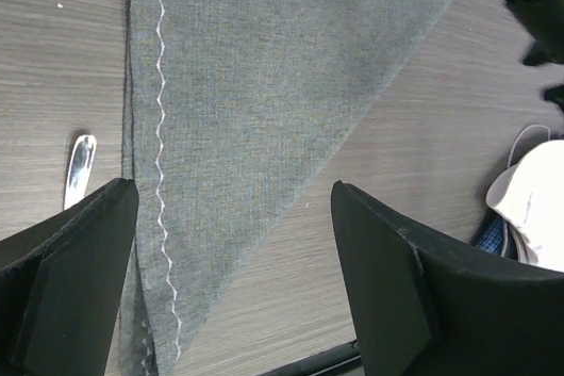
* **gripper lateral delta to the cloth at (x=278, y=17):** 3.3cm to the right
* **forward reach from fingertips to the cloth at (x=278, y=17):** 20.3cm
